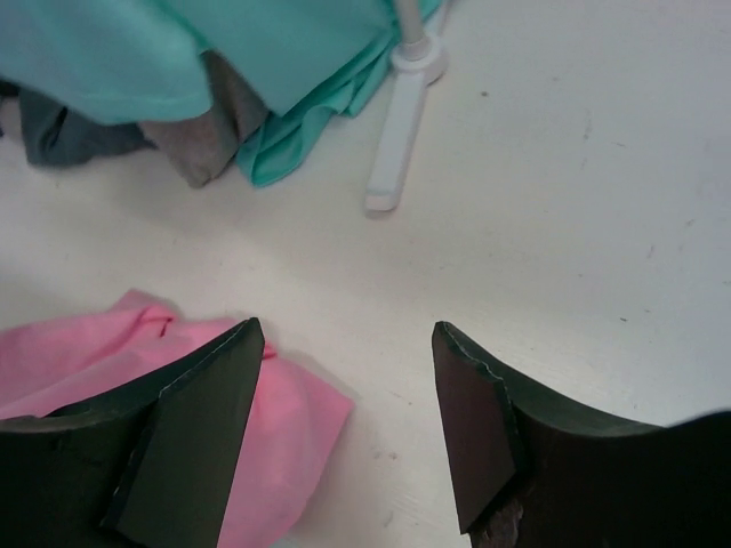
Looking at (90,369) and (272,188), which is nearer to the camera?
(90,369)

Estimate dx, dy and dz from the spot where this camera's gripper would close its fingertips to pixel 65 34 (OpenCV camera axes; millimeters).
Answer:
(-170, -161, 110)

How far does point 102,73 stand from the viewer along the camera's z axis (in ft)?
0.926

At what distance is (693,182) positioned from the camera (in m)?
0.407

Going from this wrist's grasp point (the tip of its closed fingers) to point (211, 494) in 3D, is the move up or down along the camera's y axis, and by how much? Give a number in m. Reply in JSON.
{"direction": "down", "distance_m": 0.032}

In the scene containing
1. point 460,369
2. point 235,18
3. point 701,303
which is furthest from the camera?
point 701,303

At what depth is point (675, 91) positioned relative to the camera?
0.432 meters

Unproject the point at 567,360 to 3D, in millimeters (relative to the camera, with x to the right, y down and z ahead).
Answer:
(176, 70, 389)

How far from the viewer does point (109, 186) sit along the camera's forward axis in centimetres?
54.5

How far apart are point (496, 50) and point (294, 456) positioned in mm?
461

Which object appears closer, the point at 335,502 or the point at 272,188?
the point at 335,502

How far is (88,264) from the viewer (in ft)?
1.710

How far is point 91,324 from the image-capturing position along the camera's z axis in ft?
1.413

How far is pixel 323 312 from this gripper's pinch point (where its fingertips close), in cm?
30.0

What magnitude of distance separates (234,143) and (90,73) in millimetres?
206

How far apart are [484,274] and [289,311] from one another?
196 millimetres

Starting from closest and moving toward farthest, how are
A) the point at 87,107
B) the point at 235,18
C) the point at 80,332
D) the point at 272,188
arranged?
the point at 87,107 < the point at 235,18 < the point at 80,332 < the point at 272,188

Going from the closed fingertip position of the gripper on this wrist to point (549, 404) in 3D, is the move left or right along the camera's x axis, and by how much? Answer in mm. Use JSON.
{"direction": "right", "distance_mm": 40}

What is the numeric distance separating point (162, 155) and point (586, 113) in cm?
47.8

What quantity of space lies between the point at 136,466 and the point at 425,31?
0.505 meters

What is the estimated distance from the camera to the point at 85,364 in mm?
423

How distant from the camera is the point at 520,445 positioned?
0.068 metres

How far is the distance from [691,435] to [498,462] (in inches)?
1.75

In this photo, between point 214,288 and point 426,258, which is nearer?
point 426,258

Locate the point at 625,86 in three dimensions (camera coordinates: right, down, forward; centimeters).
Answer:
(26.1, -19.6, 44.5)

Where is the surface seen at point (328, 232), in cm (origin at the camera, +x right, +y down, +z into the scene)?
(-3.9, -5.1, 46.8)

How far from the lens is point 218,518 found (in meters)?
0.106
